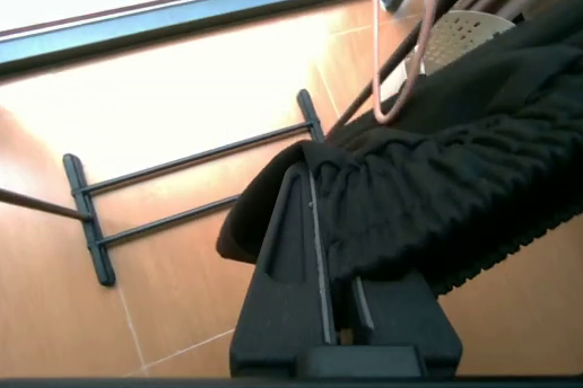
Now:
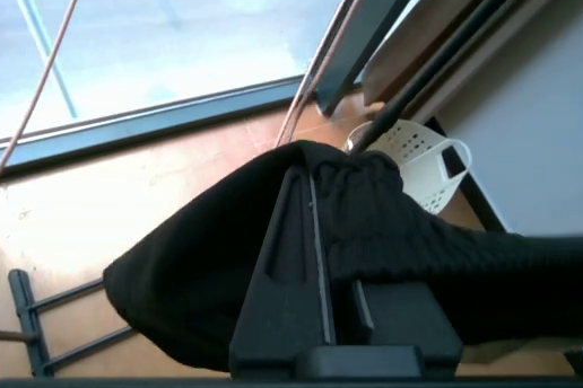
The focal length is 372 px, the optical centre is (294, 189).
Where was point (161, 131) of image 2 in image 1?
[207, 20]
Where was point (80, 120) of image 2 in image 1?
[122, 5]
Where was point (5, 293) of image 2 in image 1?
[60, 174]
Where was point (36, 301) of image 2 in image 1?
[90, 185]
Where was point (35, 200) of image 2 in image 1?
[84, 87]
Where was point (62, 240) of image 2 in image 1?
[111, 129]
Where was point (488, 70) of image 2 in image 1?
out of view
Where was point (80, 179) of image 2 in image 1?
[127, 69]
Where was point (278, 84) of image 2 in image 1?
out of view
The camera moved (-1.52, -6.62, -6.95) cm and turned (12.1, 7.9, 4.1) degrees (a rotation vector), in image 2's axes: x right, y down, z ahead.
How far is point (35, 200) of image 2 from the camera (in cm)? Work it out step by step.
Match in image 1: (84, 87)
Lens distortion: small
Without the rotation = (84, 87) rotated by (-12.1, -7.9, -4.1) degrees = (14, 180)
Disparity in x = 14 - 35 = -21 px
Pixels from centre = 14 - 294 = -280 px
Depth = (focal length × move right - pixels from centre × move ahead) / disparity = (372 × (-1.52) - (-280) × (-6.95)) / (-21) = (-565.44 - 1946) / (-21) = -2511.44 / (-21) = 119.6 cm
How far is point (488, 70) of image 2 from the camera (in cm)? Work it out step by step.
Match in image 1: out of view, so can't triangulate
Depth by eye ≈ 136.0 cm
